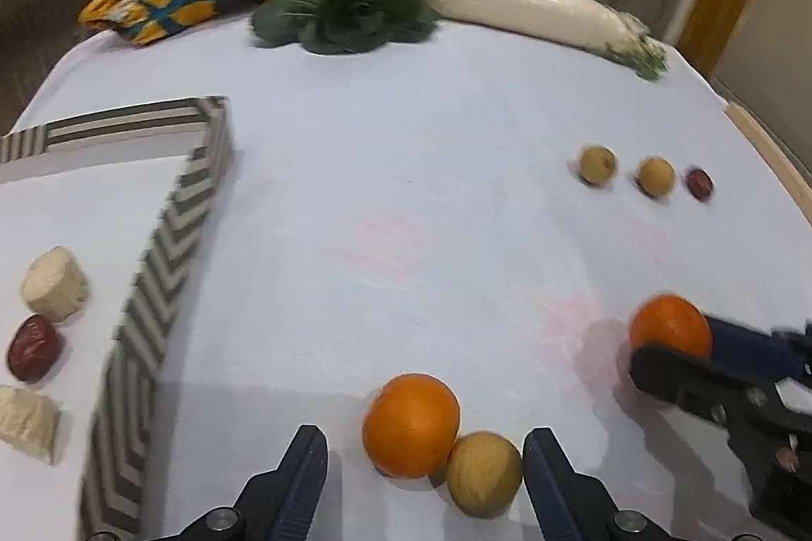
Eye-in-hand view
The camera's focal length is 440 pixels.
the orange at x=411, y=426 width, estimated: 0.026 meters
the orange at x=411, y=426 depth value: 0.116 meters
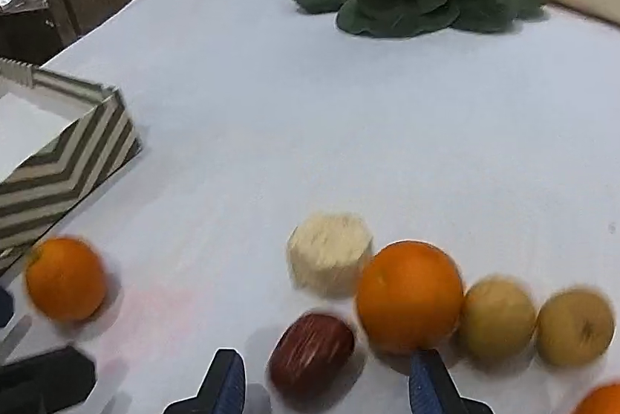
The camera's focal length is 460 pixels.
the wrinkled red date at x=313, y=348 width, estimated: 0.025 meters
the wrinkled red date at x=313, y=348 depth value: 0.120 meters
